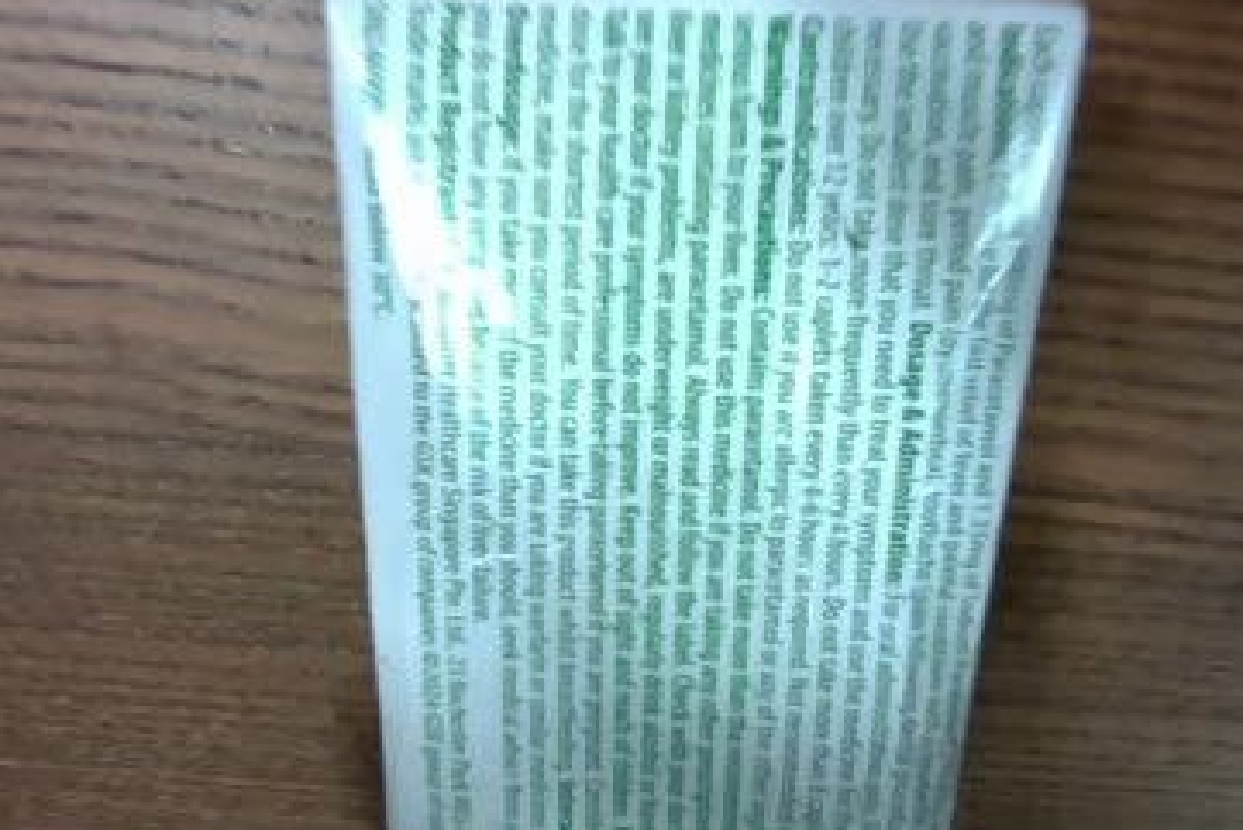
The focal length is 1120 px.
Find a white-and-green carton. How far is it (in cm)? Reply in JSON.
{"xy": [693, 504], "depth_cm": 8.4}
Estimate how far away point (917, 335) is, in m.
0.079
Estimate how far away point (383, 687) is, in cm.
9.0
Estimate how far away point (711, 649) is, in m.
0.087
